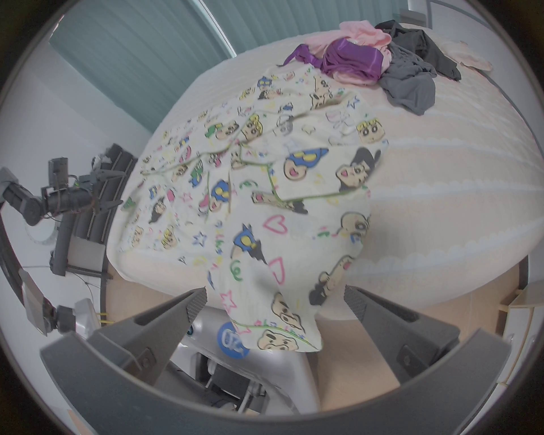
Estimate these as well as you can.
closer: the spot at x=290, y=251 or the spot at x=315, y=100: The spot at x=290, y=251.
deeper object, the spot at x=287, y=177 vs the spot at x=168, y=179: The spot at x=168, y=179.
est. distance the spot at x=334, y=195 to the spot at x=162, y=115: 251.7 cm.
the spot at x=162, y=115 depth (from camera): 148.1 cm.
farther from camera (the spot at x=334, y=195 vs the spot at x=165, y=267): The spot at x=165, y=267.
